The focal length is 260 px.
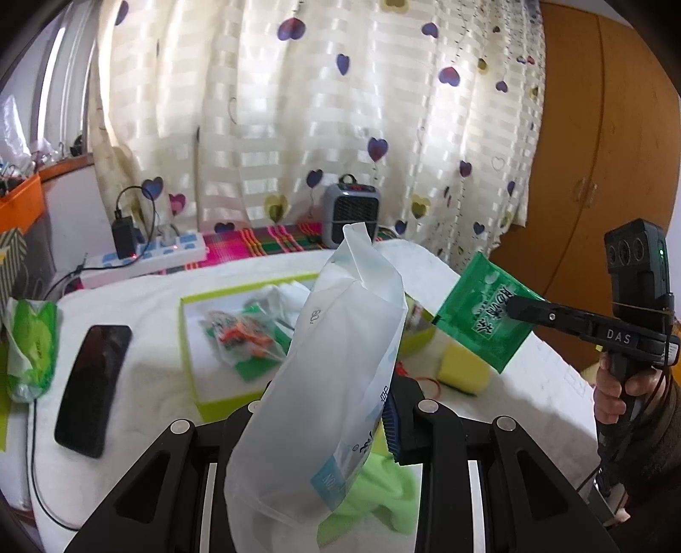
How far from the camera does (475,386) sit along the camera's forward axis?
25.2cm

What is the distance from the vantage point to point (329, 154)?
0.517 m

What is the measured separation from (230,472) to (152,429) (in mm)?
202

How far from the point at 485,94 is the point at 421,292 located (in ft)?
2.600

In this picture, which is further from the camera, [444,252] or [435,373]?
[444,252]

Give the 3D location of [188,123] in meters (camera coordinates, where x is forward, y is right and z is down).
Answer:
(0.354, -0.281, -0.307)

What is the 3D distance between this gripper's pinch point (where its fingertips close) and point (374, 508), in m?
0.130

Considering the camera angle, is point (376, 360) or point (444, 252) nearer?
point (376, 360)

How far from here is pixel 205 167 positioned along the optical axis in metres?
0.401

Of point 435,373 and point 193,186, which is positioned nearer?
point 435,373

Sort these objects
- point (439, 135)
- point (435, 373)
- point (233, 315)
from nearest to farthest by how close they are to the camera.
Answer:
point (233, 315)
point (435, 373)
point (439, 135)

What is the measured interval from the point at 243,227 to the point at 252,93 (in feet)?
0.963

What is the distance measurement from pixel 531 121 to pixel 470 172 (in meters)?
0.368

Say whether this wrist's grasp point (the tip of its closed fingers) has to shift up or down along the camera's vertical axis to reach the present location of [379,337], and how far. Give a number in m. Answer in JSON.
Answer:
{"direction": "up", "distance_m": 0.020}

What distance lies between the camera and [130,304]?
281mm

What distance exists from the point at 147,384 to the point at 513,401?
1.385ft

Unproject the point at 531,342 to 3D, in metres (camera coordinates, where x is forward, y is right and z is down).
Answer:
(0.362, 0.335, 0.093)

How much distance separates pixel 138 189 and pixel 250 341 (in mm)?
362

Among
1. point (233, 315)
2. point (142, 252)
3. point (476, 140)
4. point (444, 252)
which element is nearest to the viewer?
point (233, 315)

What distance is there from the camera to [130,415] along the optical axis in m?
0.167

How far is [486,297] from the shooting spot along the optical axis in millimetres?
184

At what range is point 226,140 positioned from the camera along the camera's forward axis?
38.5cm

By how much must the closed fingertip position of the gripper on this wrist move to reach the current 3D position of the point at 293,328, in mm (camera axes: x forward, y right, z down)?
(172, -54, 12)

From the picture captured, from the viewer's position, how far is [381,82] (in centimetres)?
47.3

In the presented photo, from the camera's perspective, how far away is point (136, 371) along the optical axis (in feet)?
0.674

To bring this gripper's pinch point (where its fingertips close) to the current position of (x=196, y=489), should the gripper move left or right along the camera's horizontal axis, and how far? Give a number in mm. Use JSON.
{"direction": "left", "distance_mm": 39}

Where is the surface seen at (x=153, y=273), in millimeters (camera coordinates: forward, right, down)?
(369, -321, -27)
